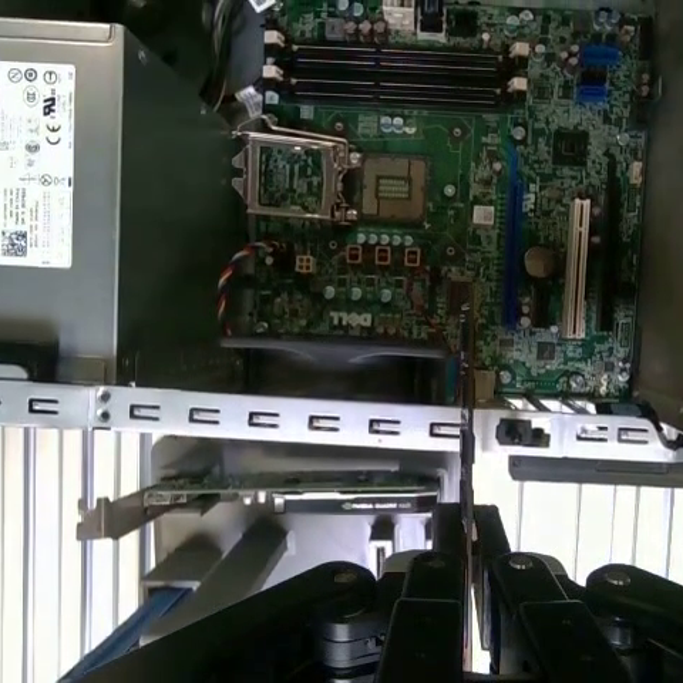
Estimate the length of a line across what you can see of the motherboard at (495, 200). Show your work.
Real span ≈ 24.8 cm
Endpoints: (239, 186), (641, 209)
Span in the image = sqrt((641 - 239)^2 + (209 - 186)^2) = 403 px
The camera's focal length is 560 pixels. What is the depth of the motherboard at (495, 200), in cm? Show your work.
Depth = focal length * real span / span in the image = 560 * 24.8 / 403 = 34.5 cm
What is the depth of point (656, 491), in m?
0.379
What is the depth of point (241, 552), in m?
0.347
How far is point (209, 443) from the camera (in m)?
0.373
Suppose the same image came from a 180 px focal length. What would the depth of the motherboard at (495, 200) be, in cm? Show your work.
Depth = focal length * real span / span in the image = 180 * 24.8 / 403 = 11.1 cm
